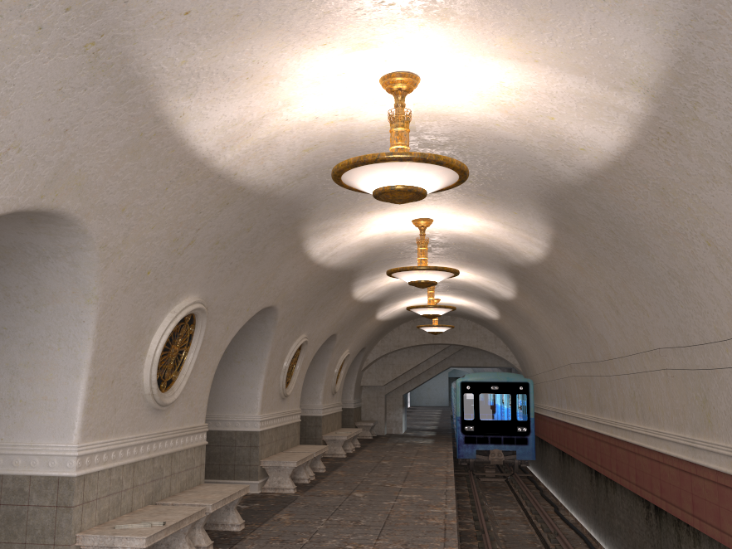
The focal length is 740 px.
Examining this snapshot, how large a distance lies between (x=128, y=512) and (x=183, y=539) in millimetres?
612

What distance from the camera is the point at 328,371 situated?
18.0 meters

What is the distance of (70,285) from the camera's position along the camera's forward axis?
5.79 metres

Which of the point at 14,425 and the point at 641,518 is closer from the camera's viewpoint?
the point at 14,425

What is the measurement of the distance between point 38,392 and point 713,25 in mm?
5576

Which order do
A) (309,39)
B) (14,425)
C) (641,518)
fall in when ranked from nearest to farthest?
(309,39), (14,425), (641,518)

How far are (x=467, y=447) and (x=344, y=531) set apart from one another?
1247cm

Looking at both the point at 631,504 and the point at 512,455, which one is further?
the point at 512,455

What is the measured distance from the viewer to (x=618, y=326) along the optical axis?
31.6ft

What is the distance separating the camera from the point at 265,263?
9.05 meters

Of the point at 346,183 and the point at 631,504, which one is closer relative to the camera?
the point at 346,183

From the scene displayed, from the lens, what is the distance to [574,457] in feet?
49.8

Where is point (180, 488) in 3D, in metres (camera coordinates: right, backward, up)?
(-2.12, -8.39, -2.45)

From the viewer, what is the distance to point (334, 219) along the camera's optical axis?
30.1 feet

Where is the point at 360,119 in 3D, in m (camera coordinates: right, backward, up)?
(-0.05, -6.24, 1.32)

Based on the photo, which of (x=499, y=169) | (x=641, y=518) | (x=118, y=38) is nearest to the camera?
(x=118, y=38)

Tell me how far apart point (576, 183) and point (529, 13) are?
280 cm

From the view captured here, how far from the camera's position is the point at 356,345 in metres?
20.6

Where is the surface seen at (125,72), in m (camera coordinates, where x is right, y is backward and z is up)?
(-1.40, -4.24, 1.18)

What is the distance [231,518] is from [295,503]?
6.96ft

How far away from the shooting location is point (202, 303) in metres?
7.92

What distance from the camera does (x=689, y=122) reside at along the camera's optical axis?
4618mm

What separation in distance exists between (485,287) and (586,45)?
37.4 feet
